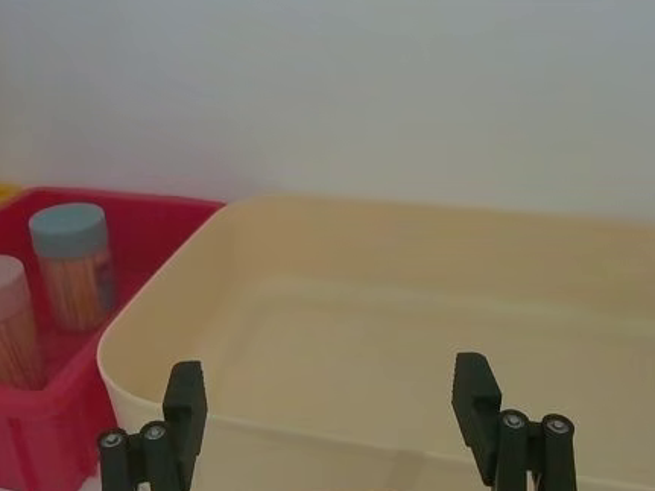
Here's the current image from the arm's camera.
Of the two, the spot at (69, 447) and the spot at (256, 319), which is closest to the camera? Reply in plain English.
The spot at (69, 447) and the spot at (256, 319) differ in depth, and the closer of them is the spot at (69, 447).
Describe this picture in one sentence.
Two dark gripper fingers are held over an empty cream plastic bin, with a red bin to the left holding two small containers of thin wooden sticks.
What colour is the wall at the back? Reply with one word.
White
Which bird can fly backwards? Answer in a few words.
The hummingbird
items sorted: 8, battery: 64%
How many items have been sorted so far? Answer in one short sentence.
8 items have been sorted so far.
